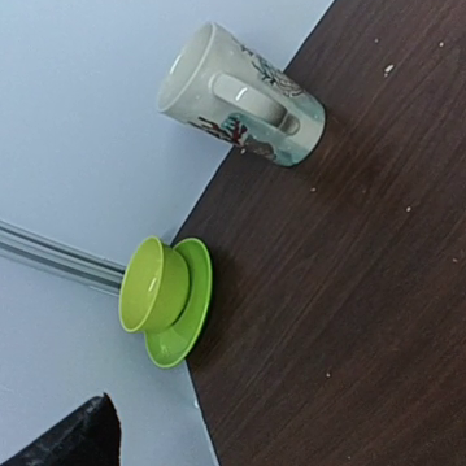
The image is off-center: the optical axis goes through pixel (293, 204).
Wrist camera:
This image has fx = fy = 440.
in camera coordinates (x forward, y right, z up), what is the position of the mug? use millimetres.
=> (311, -52, 84)
